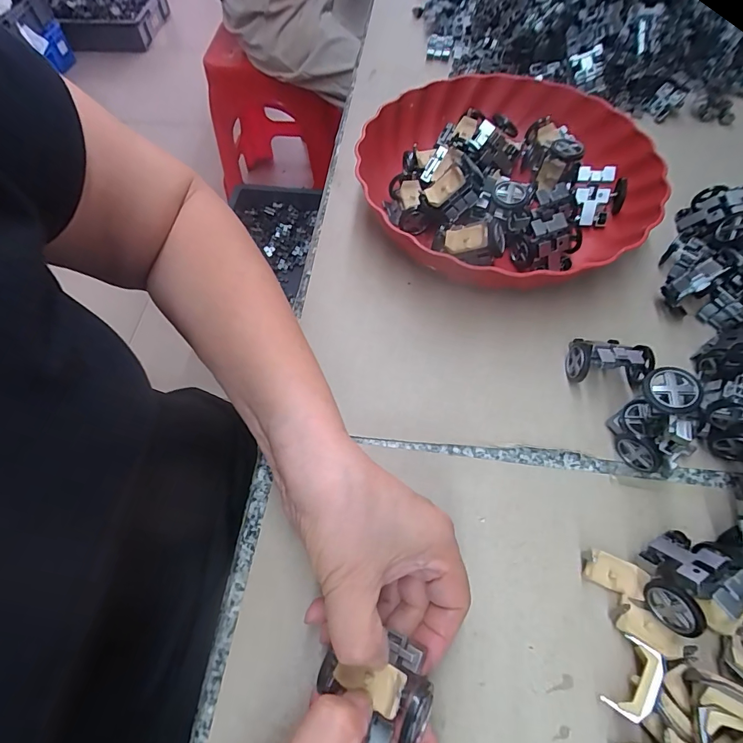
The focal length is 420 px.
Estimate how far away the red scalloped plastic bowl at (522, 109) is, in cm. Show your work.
Endpoints: (358, 181), (669, 181)
True size: about 27.6 cm
Size in the image = 669 - 358 = 311 px
Depth = focal length * true size / size in the image = 420 * 27.6 / 311 = 37.3 cm
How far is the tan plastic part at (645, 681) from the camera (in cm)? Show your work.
Endpoints: (650, 646), (622, 716)
True size: about 3.8 cm
Size in the image = sqrt((650 - 622)^2 + (716 - 646)^2) = 75 px
Depth = focal length * true size / size in the image = 420 * 3.8 / 75 = 21.3 cm
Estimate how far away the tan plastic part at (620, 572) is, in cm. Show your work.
Endpoints: (581, 554), (647, 582)
True size: about 4.1 cm
Size in the image = sqrt((647 - 581)^2 + (582 - 554)^2) = 72 px
Depth = focal length * true size / size in the image = 420 * 4.1 / 72 = 23.9 cm
